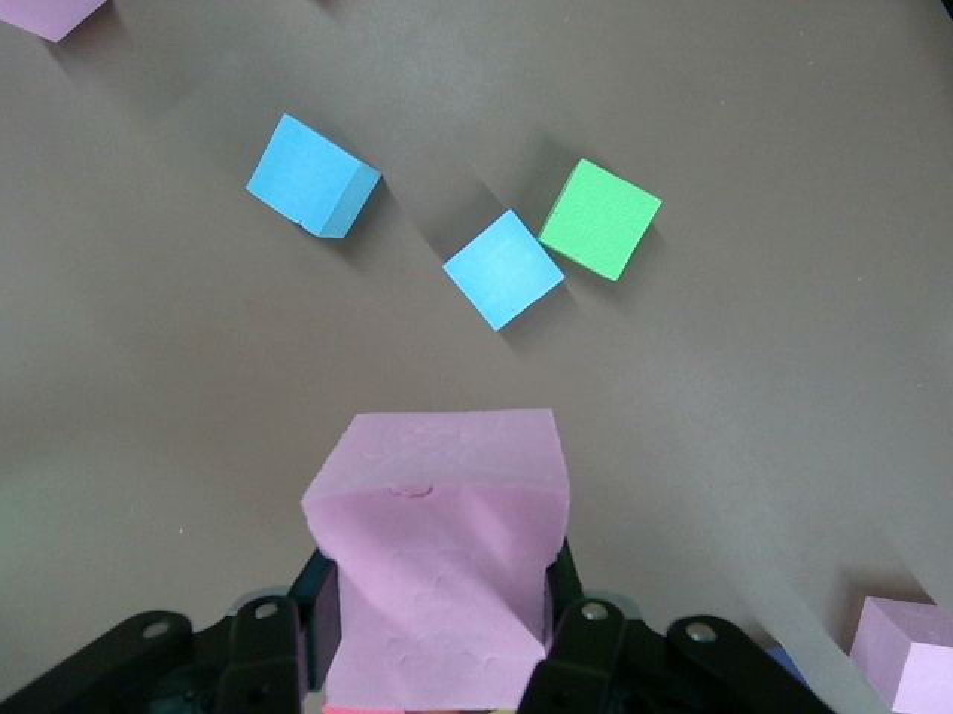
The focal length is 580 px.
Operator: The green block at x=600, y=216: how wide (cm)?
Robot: 5.9 centimetres
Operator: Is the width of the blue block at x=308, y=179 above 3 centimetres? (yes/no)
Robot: yes
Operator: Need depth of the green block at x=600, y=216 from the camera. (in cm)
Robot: 38.2 centimetres
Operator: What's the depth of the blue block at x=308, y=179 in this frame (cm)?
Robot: 39.2 centimetres
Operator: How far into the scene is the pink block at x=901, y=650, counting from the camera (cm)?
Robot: 44.6 centimetres
